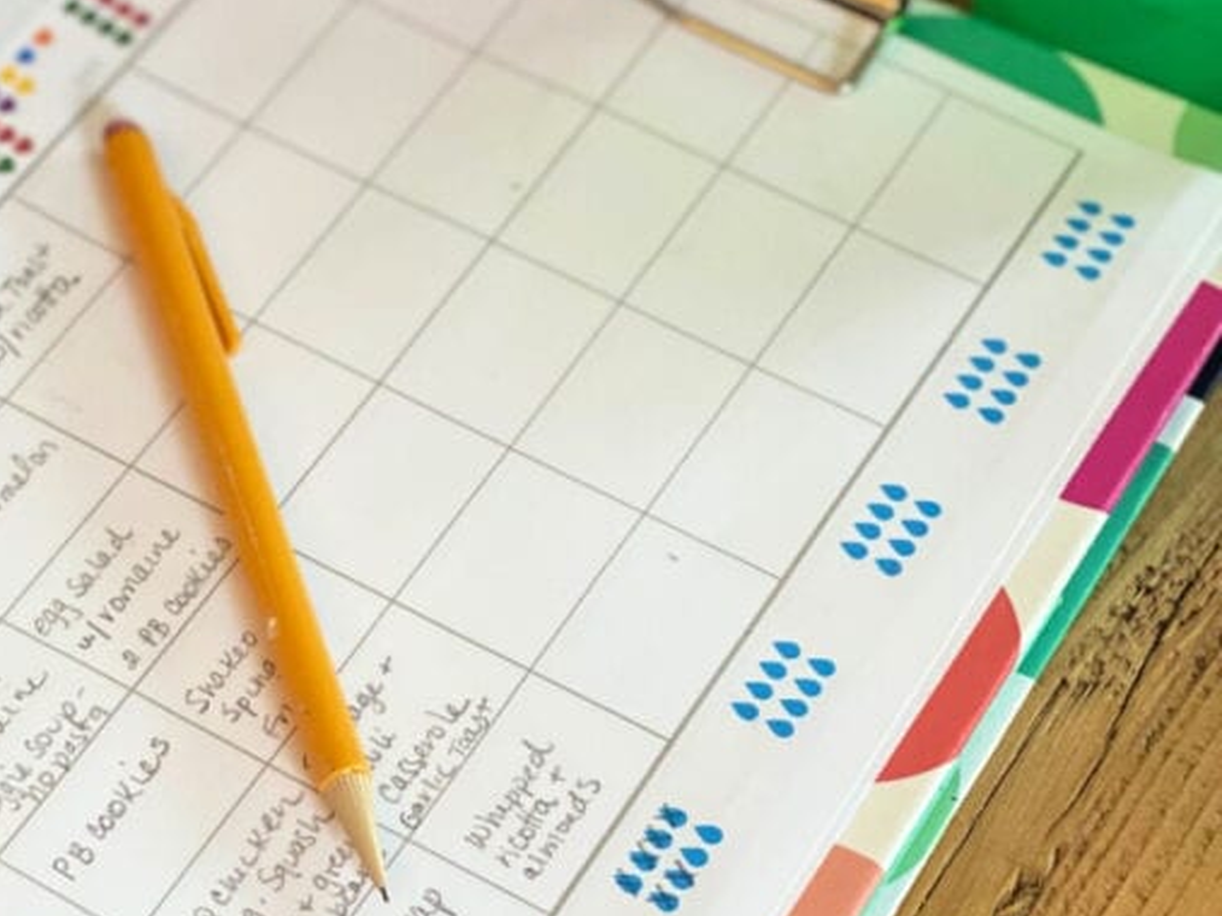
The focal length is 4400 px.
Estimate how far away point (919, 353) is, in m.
0.722
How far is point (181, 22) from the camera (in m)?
0.771
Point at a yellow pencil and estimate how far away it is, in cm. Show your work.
Location: (237, 471)
Endpoints: (119, 124), (379, 885)
Span in the image = √((379 - 119)² + (885 - 124)²) = 804 px
True span ≈ 13.0 cm
Depth = focal length · true span / span in the image = 4400 · 13.0 / 804 = 71.1 cm
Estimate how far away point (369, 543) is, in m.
0.704
